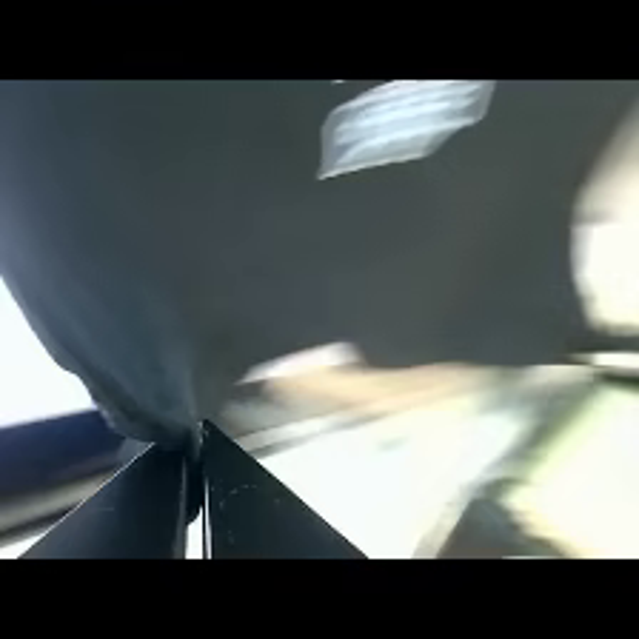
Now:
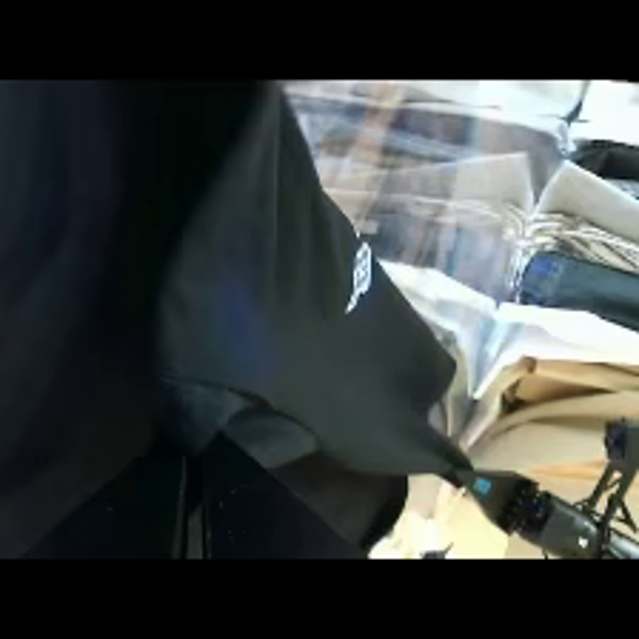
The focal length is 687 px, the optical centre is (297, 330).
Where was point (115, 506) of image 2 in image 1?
on the gripper
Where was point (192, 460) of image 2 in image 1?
on the gripper
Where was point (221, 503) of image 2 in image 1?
on the gripper
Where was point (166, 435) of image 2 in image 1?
on the gripper
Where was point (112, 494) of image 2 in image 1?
on the gripper
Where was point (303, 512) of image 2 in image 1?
on the gripper
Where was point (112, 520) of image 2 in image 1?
on the gripper
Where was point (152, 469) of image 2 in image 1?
on the gripper
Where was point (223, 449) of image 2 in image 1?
on the gripper
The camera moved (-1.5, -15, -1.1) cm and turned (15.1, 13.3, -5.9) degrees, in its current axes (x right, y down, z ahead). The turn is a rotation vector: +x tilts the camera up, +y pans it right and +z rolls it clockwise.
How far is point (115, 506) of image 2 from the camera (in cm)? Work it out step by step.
In image 1: it moves with the camera, so can't triangulate
Estimated depth ≈ 11.4 cm
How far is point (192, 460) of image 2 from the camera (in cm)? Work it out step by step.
In image 1: it moves with the camera, so can't triangulate
Estimated depth ≈ 14.2 cm
